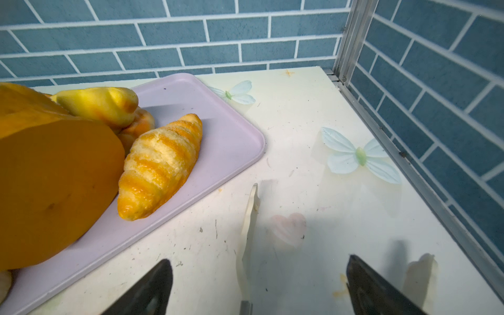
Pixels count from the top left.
Prompt: Interpolating halfway from the striped croissant located at <161, 166> toward the blocky loaf located at <54, 185>, is the new point to the right or left of where you started?
Response: left

Prompt: Suppose the picture is shown in a mirror. Does the blocky loaf located at <54, 185> then appear on the right?
Response: yes

Prompt: To drag the striped croissant located at <161, 166> toward the middle of the image, which side of it do you hold, left or right?
Response: right

